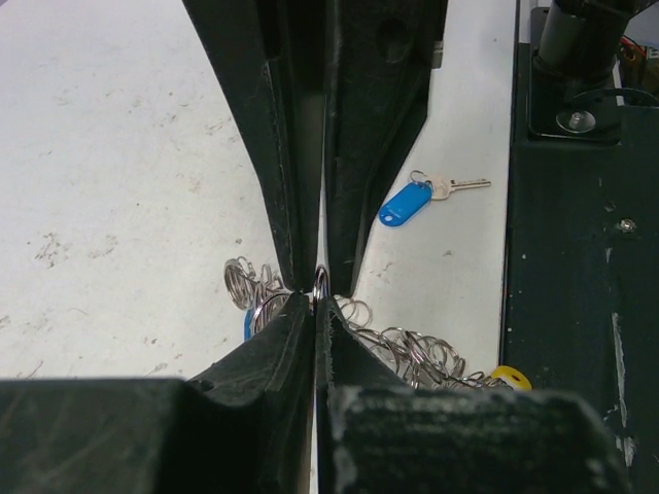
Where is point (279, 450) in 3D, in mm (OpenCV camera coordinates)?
(-8, 32, 70)

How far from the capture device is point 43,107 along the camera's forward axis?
481mm

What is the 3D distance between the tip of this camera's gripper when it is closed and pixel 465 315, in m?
0.17

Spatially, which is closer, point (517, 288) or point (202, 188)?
point (517, 288)

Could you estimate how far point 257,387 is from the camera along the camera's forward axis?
74mm

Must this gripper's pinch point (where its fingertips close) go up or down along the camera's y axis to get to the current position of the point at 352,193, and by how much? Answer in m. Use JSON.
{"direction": "up", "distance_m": 0.034}

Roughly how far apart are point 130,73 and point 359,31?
479 millimetres

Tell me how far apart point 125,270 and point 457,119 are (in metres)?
0.30

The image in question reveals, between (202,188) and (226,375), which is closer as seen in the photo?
(226,375)

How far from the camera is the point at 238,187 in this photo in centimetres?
37.7

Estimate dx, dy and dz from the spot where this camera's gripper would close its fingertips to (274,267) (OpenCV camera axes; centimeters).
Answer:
(-3.5, -0.4, 17.7)

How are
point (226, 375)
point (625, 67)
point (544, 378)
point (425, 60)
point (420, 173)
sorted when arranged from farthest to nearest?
point (625, 67) → point (420, 173) → point (544, 378) → point (425, 60) → point (226, 375)

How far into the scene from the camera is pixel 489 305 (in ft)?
0.95

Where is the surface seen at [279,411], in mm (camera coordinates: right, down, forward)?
(-8, 26, 71)

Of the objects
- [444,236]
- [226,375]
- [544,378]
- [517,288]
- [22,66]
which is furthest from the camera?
[22,66]

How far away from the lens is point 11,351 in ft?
1.02

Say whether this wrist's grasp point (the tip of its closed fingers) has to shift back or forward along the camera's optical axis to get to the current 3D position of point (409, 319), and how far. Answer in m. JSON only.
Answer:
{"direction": "forward", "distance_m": 0.142}

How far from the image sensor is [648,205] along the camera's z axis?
319 mm

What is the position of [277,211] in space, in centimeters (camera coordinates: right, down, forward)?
(-1.6, -1.1, 13.5)

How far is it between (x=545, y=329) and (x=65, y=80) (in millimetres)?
550

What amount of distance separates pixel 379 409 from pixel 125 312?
326 mm

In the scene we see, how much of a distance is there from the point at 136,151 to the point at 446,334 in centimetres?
32.5

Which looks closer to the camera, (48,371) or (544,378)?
(544,378)

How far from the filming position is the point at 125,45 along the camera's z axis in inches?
21.13

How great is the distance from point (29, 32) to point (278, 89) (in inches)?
25.73

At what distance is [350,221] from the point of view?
0.13 meters

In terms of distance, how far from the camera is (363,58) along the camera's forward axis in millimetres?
109
